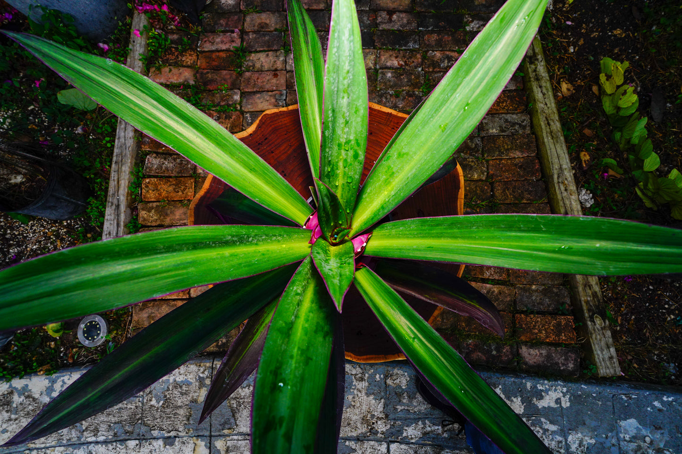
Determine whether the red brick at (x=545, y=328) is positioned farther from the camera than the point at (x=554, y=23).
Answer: nope
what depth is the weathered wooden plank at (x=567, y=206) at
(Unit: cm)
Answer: 142.6 cm
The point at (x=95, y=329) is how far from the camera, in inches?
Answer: 57.1 in
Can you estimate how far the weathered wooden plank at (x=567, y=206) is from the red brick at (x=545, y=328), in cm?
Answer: 41.9 cm
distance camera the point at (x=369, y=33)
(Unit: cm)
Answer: 157.0 cm
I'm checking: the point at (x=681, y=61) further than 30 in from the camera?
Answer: yep
